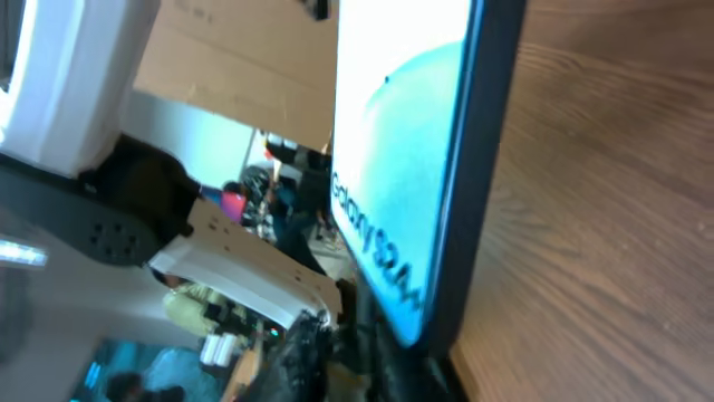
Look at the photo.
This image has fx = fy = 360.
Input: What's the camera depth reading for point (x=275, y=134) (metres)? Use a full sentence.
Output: In this image, the depth of point (x=275, y=134) is roughly 0.844 metres.
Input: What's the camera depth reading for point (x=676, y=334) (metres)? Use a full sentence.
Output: In this image, the depth of point (x=676, y=334) is roughly 0.243 metres.
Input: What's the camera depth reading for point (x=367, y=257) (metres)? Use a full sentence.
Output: In this image, the depth of point (x=367, y=257) is roughly 0.097 metres.
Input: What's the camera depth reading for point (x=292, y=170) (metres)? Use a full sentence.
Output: In this image, the depth of point (x=292, y=170) is roughly 3.014 metres.
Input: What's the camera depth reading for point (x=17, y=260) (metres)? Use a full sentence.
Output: In this image, the depth of point (x=17, y=260) is roughly 3.176 metres.
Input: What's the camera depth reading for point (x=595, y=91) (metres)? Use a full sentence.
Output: In this image, the depth of point (x=595, y=91) is roughly 0.353 metres.
